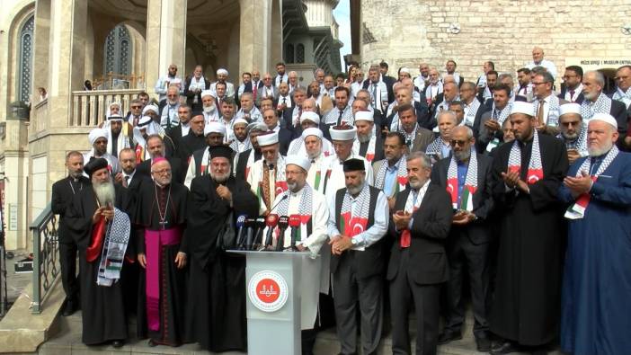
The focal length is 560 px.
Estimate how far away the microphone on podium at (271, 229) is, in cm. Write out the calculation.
Opposite edges: (273, 213), (266, 249)
True size ~ 32.8 cm
Size in pixels = sqrt((273 - 266)**2 + (249 - 213)**2) = 37 px
Depth = focal length * true size / size in pixels = 560 * 32.8 / 37 = 496.4 cm
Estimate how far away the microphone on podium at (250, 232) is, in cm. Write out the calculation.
Opposite edges: (251, 219), (250, 250)
True size ~ 29.1 cm
Size in pixels = sqrt((251 - 250)**2 + (250 - 219)**2) = 31 px
Depth = focal length * true size / size in pixels = 560 * 29.1 / 31 = 525.7 cm
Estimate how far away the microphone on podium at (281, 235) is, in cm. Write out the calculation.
Opposite edges: (283, 215), (280, 251)
True size ~ 32.4 cm
Size in pixels = sqrt((283 - 280)**2 + (251 - 215)**2) = 36 px
Depth = focal length * true size / size in pixels = 560 * 32.4 / 36 = 504.0 cm
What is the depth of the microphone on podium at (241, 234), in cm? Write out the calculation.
Opposite edges: (241, 215), (239, 249)
True size ~ 33.1 cm
Size in pixels = sqrt((241 - 239)**2 + (249 - 215)**2) = 34 px
Depth = focal length * true size / size in pixels = 560 * 33.1 / 34 = 545.2 cm
